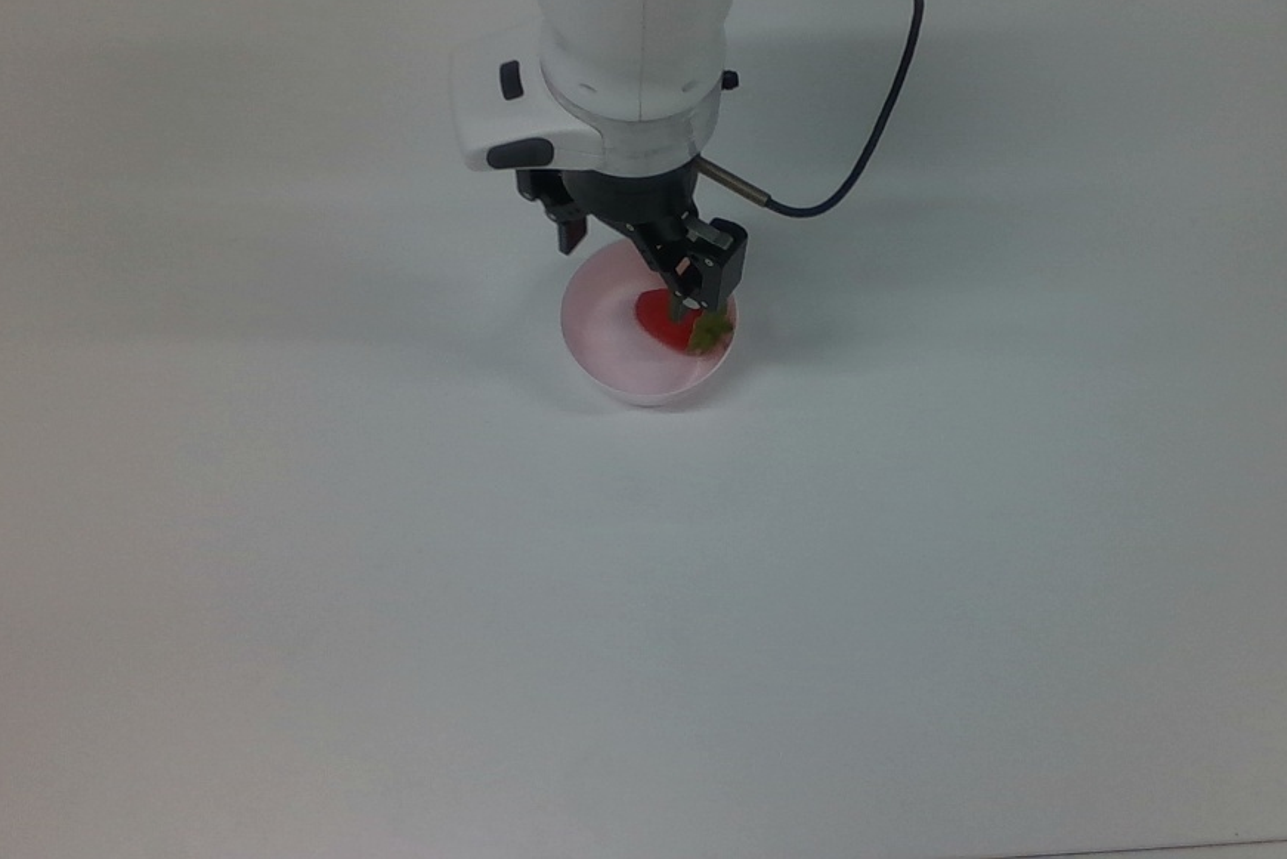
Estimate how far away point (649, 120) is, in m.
0.59
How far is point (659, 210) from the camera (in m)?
0.68
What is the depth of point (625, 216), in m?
0.68
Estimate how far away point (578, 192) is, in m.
0.68
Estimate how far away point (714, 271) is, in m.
0.71
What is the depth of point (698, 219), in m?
0.71
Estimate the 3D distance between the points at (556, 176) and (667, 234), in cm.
9.9
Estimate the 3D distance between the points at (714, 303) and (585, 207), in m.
0.10
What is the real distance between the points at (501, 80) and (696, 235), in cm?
14.4
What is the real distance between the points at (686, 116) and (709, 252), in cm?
11.9
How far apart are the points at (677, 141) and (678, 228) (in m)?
0.10
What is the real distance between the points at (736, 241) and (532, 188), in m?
0.13
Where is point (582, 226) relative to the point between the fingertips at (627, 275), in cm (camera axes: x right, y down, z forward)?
-2.7, -3.0, -0.2
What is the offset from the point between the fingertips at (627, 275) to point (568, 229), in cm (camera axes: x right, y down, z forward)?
-3.4, -2.7, -2.0
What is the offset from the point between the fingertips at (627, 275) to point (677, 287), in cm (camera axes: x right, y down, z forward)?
3.4, 0.9, -5.7
